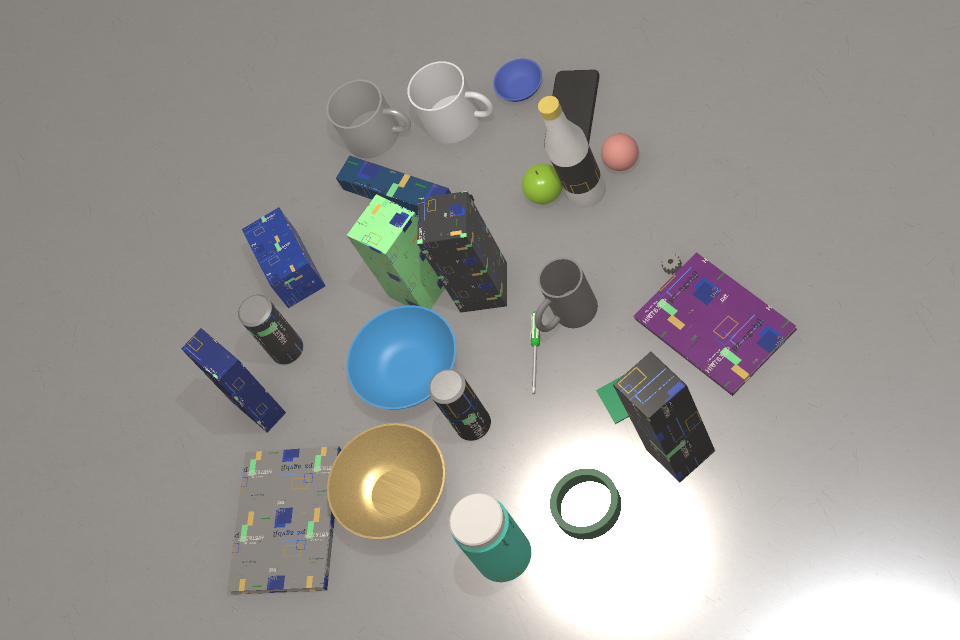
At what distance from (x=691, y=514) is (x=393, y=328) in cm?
54.3

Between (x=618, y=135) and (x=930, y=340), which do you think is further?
(x=618, y=135)

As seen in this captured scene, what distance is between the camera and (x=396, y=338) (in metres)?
2.645

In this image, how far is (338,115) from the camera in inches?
111.38

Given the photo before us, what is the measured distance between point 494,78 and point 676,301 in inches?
20.15

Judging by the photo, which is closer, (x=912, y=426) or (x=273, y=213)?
(x=912, y=426)

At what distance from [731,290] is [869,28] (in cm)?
48.3

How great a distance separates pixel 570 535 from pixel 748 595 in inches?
10.17

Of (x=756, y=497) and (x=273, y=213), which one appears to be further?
(x=273, y=213)

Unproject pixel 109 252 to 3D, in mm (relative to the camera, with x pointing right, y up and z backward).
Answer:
(-603, 110, -2895)

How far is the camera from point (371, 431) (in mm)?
2540

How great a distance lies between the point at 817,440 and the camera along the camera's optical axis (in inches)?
94.06

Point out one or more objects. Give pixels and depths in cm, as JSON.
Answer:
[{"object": "box", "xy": [665, 416], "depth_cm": 226.6}, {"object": "gear", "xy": [671, 263], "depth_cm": 258.0}]

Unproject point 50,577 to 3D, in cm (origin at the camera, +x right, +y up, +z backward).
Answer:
(-63.7, -38.2, -263.7)

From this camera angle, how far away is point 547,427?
99.04 inches

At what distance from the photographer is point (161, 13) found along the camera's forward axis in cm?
311.3

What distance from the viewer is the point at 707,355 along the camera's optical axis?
8.148ft

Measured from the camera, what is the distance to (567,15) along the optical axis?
9.354 ft
